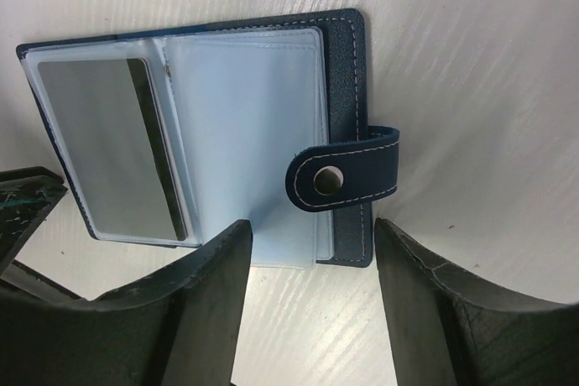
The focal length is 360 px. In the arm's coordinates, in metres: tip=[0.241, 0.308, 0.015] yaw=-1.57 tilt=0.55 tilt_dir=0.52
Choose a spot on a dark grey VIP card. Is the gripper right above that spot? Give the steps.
Dark grey VIP card: pixel (108, 126)
Spot straight below the gripper: (313, 223)
Error right in the image ≈ -0.095 m
Error up in the image ≈ 0.035 m
Image right, in the arm's axes = (cos(yaw), sin(yaw)) = (cos(-1.57), sin(-1.57)) = (0.001, -1.000)
Image up, in the arm's axes = (-sin(yaw), cos(yaw)) = (1.000, 0.001)
Move = error right * image right + error up * image up = -0.095 * (0.001, -1.000) + 0.035 * (1.000, 0.001) = (0.035, 0.095) m
New position = tip + move = (0.241, 0.308) + (0.035, 0.095) = (0.276, 0.403) m
Length of the move = sqrt(0.035^2 + 0.095^2) = 0.101 m
Lined up (within 0.02 m)? 0.101 >= 0.02, so no
